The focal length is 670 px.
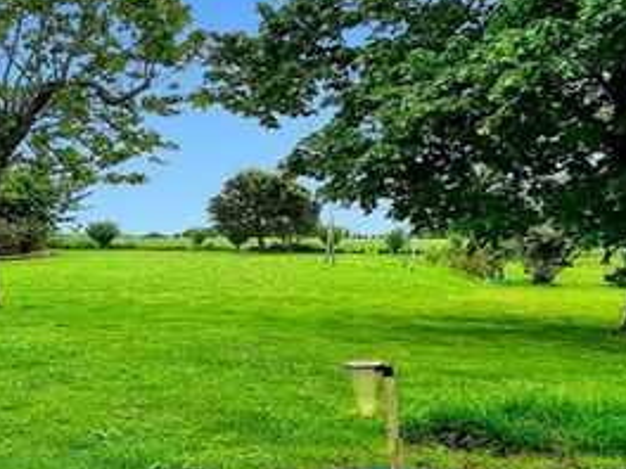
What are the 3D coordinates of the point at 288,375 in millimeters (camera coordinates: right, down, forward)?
(-332, 1490, 7085)

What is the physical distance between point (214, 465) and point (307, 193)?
150 feet

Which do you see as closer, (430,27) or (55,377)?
(55,377)

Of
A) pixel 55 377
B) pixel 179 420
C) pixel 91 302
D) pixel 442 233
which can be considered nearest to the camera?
pixel 179 420

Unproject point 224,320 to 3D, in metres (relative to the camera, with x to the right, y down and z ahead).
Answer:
(-1.67, 1.54, 11.70)

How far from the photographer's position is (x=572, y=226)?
1062 centimetres

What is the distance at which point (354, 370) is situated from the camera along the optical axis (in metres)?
2.50

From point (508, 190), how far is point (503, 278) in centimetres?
1612

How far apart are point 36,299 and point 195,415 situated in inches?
411

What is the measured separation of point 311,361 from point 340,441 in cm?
323

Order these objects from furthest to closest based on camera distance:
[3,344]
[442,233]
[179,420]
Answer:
[442,233] → [3,344] → [179,420]

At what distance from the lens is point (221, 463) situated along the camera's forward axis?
13.7 ft

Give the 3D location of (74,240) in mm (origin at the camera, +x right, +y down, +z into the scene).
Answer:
(-19302, 488, 50649)

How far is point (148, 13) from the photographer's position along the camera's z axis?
39.6 feet

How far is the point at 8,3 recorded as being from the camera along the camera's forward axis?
36.5 feet

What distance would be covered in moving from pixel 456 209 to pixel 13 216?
30841 millimetres

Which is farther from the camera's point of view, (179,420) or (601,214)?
(601,214)

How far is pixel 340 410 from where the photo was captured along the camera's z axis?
5.67 metres

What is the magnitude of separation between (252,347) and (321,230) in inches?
1867

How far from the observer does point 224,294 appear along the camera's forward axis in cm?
1710

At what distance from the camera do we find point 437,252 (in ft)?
112

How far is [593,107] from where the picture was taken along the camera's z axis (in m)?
10.8

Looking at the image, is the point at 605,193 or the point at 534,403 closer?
the point at 534,403
